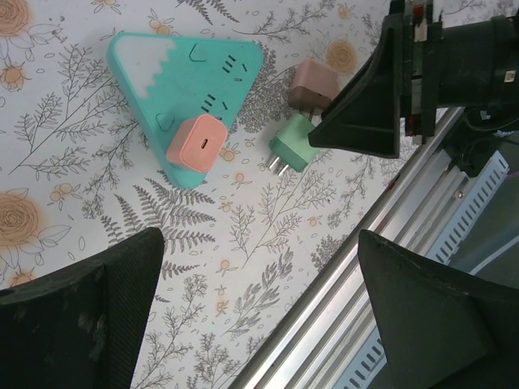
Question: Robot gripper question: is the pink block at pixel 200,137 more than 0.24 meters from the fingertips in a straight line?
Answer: nope

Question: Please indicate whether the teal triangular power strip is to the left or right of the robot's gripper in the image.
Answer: left

